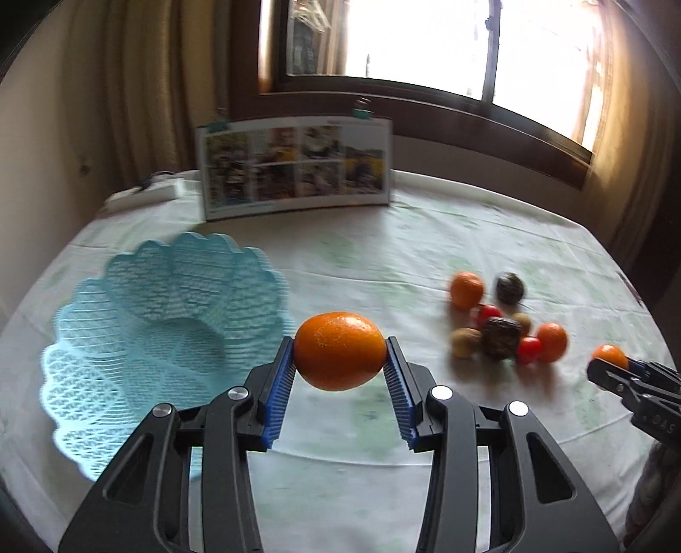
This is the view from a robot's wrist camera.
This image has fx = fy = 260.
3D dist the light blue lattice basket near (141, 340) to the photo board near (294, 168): 11.5 in
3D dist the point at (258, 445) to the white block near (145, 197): 20.4 in
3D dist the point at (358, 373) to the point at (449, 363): 4.9 in
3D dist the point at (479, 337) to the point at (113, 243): 19.3 in
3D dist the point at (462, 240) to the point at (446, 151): 18.6 in
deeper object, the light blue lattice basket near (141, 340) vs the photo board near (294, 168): The photo board
